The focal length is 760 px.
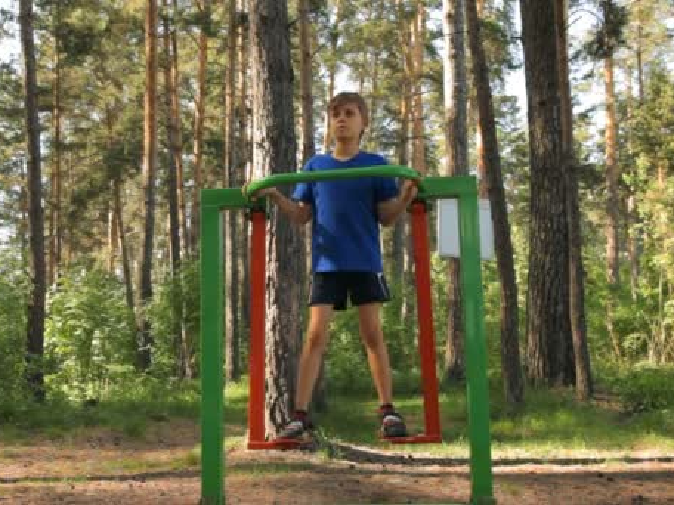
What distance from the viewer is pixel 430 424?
3.56m

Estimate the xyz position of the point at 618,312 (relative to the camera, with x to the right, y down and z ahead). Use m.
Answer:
(6.10, 1.30, 16.68)

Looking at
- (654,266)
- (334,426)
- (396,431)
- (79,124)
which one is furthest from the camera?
(79,124)

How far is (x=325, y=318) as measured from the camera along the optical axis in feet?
11.9

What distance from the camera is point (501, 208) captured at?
9.83m

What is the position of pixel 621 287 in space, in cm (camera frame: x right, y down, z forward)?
(687, 84, 1858)

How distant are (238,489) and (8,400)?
17.4 ft

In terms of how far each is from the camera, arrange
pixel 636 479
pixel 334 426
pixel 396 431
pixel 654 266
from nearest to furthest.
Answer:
1. pixel 396 431
2. pixel 636 479
3. pixel 334 426
4. pixel 654 266

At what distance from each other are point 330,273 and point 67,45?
16345 mm

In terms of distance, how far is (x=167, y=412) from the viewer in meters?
10.4

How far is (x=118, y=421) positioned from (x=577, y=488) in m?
5.83

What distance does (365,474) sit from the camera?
6105mm

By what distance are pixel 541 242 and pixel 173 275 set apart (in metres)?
8.92

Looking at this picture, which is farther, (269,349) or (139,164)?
(139,164)

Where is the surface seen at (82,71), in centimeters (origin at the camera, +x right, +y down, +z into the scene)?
(-791, -562, 2330)

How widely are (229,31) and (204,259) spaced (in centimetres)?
1549

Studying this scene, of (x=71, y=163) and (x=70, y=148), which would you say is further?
(x=71, y=163)

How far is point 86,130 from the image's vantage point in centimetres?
2401

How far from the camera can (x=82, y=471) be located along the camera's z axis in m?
6.80

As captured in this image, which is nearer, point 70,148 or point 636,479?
point 636,479

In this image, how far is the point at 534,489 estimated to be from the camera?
18.9 feet

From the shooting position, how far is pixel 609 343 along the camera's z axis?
16.6 meters

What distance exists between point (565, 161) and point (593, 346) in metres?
7.66
